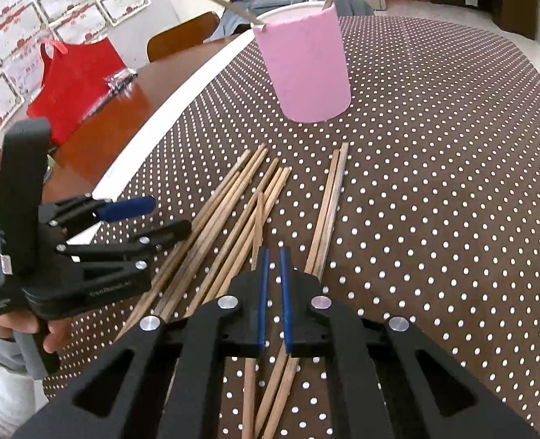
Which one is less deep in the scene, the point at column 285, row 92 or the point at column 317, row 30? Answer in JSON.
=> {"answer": "point at column 317, row 30"}
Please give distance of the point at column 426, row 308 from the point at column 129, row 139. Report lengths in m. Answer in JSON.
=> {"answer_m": 0.517}
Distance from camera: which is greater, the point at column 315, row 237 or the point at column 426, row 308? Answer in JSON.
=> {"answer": "point at column 315, row 237"}
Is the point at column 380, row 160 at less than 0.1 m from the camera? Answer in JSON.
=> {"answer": false}
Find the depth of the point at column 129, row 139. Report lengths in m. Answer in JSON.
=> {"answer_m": 0.415}
